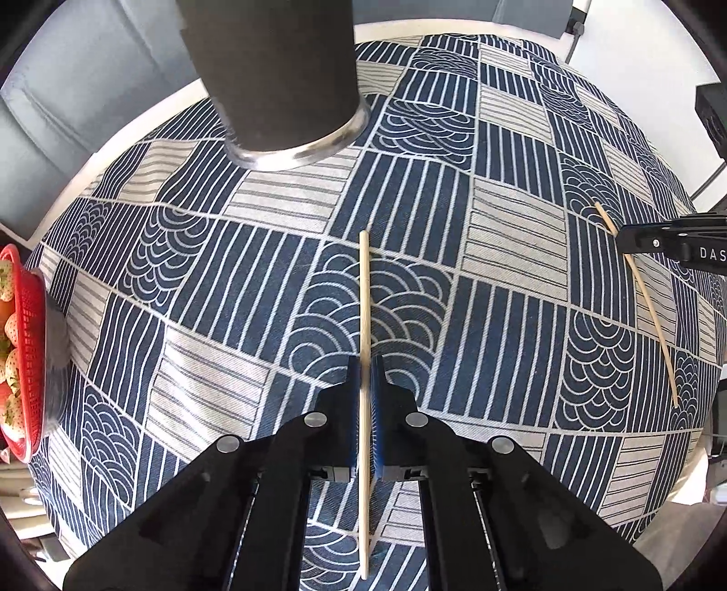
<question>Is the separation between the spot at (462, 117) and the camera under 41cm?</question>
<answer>yep</answer>
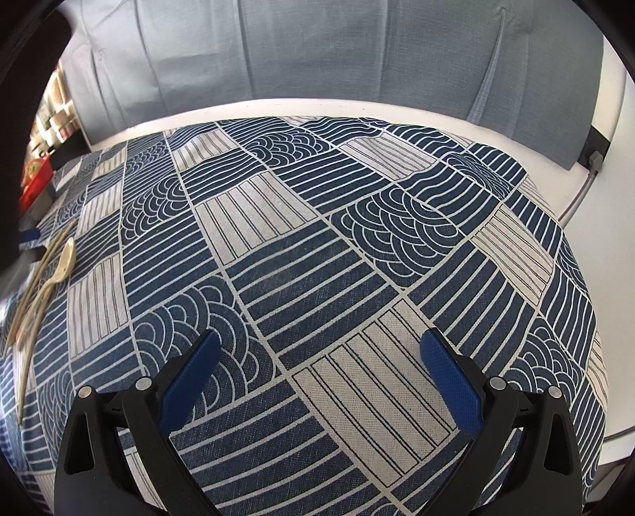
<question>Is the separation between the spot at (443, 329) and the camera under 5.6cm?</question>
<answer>nope</answer>
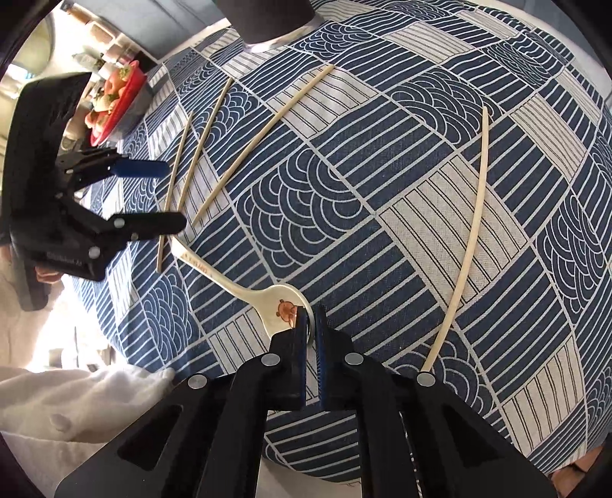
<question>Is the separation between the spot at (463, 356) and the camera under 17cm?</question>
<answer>yep</answer>
